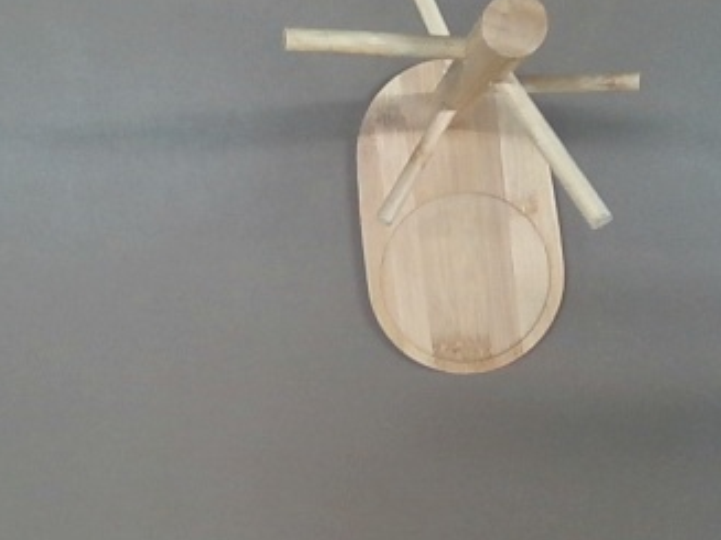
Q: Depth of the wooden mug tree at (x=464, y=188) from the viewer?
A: 597 mm.
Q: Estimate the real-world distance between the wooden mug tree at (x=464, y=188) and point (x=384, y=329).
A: 113 mm.
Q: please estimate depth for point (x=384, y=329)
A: 604 mm.
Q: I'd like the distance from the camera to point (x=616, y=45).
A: 600 mm.
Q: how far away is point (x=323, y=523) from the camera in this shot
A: 622 mm.
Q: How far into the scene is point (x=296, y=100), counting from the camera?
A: 602 mm.
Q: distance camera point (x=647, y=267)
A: 611 mm.
